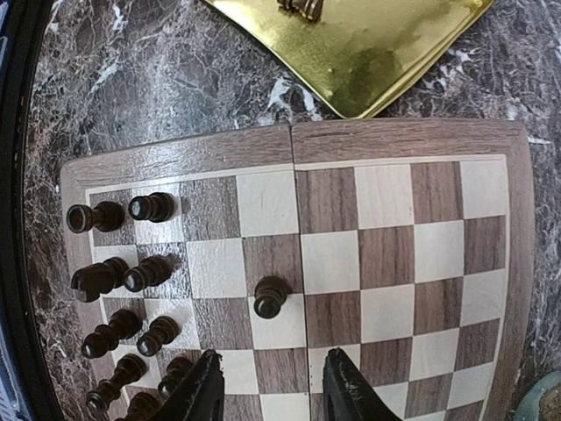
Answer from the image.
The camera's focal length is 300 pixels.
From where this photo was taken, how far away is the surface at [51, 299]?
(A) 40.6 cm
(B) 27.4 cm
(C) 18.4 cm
C

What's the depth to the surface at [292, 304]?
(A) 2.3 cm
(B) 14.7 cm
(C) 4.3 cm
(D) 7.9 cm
B

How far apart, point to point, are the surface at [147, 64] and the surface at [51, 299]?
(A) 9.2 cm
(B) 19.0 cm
B

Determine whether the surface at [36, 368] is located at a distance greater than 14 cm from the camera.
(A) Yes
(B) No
A

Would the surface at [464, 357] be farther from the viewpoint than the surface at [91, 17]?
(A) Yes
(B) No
B

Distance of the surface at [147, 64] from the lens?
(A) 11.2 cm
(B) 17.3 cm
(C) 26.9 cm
B

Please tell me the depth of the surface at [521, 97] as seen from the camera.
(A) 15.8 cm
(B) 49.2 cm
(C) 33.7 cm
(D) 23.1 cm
A

